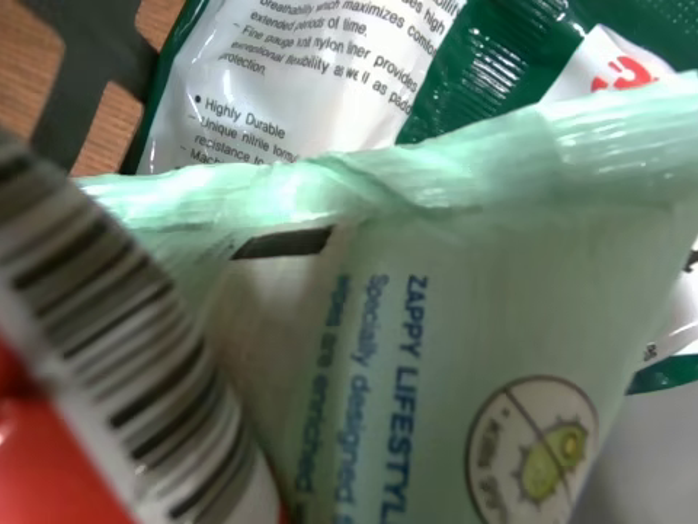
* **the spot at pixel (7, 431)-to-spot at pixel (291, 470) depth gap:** 2.1 cm
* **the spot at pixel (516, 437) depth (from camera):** 6.6 cm
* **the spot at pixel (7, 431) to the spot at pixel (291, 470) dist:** 3.5 cm
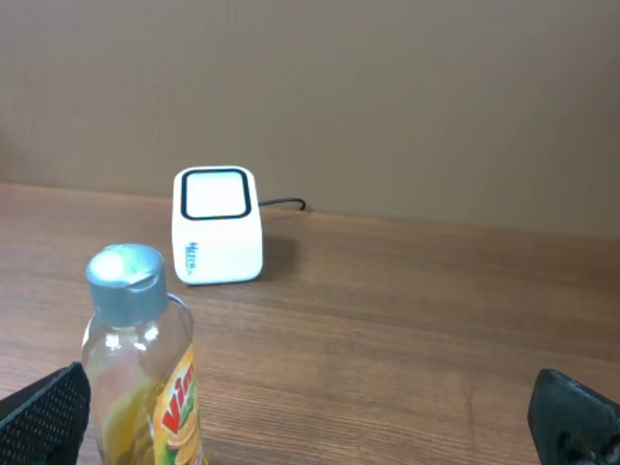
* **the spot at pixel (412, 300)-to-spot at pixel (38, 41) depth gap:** 14.2 cm
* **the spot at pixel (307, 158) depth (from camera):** 61.5 cm
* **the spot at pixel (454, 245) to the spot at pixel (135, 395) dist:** 44.8 cm
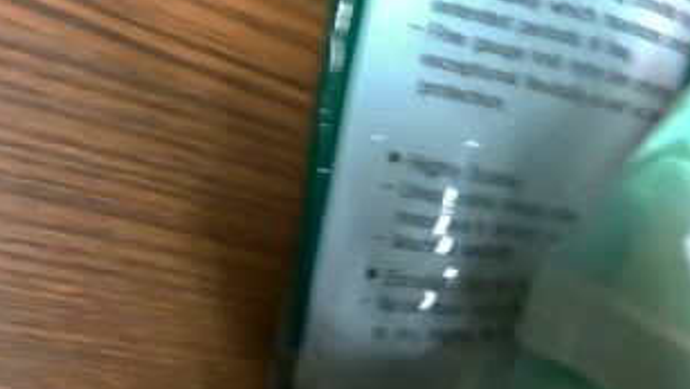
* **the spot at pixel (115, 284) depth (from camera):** 10.2 cm
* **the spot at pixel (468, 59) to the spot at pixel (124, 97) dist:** 4.9 cm
